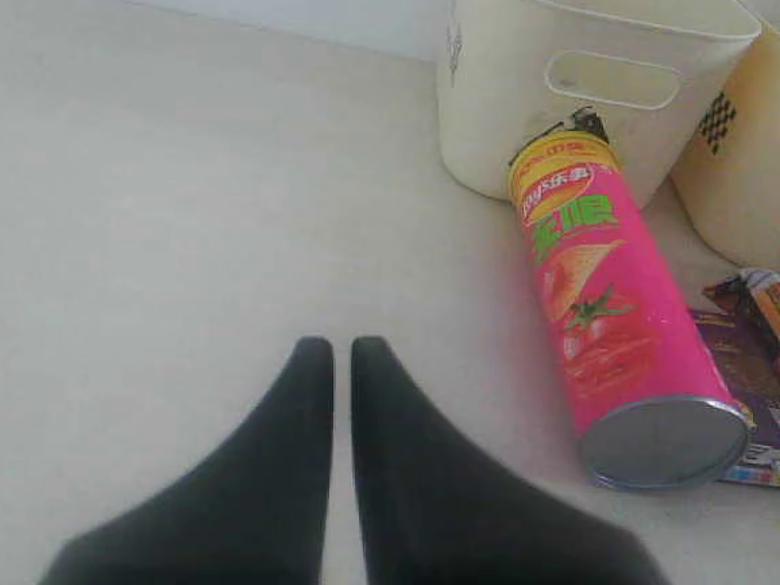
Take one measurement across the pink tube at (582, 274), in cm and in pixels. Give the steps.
Actual span ≈ 21.7 cm
Opposite edges: (520, 148), (686, 483)
Span in pixels = √((686 - 520)² + (483 - 148)²) = 374 px
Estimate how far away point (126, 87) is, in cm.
52.2
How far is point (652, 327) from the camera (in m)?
0.28
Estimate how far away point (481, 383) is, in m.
0.34
